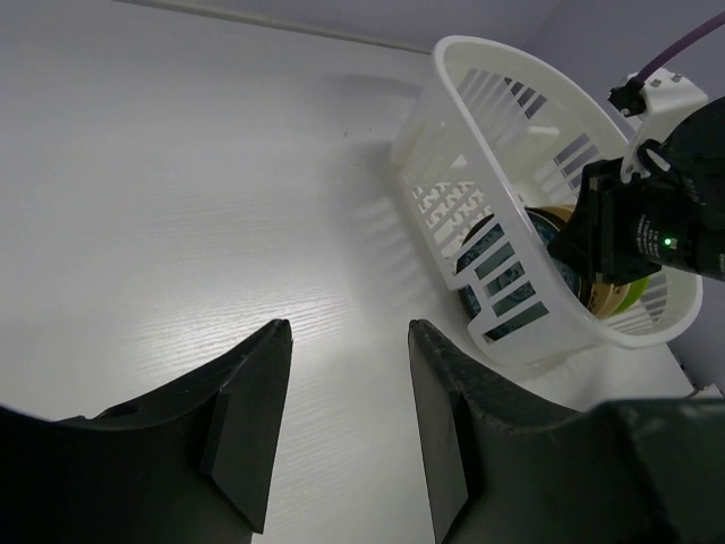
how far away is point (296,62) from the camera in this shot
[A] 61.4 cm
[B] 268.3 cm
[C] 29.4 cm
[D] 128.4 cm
A
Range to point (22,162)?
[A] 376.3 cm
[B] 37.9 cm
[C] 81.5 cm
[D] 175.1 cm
B
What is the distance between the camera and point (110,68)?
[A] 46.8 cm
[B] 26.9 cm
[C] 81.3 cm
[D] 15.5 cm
A
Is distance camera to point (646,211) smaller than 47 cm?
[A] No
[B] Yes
B
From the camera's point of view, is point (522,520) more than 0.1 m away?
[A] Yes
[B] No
B
